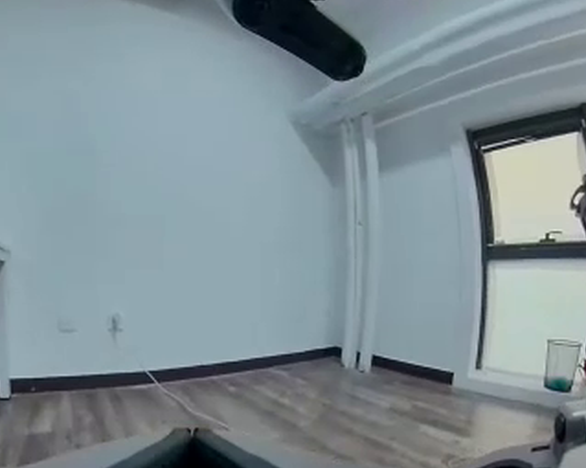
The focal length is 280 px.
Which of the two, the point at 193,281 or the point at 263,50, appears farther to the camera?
the point at 263,50

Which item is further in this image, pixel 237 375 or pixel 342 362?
pixel 342 362

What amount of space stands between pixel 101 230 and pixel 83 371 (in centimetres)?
79.1

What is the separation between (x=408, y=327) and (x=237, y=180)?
5.354 feet

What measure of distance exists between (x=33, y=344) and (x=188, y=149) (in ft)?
4.828

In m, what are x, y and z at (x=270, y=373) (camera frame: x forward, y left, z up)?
(1.785, 0.108, -0.952)

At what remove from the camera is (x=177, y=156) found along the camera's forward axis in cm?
162.6

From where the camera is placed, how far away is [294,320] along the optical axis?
2.151 meters

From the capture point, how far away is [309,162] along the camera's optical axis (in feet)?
8.232

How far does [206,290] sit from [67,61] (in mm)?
1674

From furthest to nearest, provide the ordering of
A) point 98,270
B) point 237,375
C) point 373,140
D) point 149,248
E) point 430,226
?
1. point 373,140
2. point 430,226
3. point 237,375
4. point 149,248
5. point 98,270

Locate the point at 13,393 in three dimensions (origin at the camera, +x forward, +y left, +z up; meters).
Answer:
(0.736, 1.309, -0.757)

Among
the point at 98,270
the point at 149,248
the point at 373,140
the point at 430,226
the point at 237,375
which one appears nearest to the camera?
the point at 98,270

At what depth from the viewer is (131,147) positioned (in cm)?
142.1

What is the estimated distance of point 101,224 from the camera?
1240 mm

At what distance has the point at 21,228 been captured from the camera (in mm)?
931

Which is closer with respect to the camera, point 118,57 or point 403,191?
point 118,57

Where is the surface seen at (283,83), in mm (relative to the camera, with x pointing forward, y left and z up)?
(2461, 18, 1331)

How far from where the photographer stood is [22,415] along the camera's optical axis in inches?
23.92

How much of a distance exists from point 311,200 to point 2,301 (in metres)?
2.280

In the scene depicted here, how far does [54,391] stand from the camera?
0.892 m

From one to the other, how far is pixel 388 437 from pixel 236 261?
51.93 inches

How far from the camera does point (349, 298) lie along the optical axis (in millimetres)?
2265
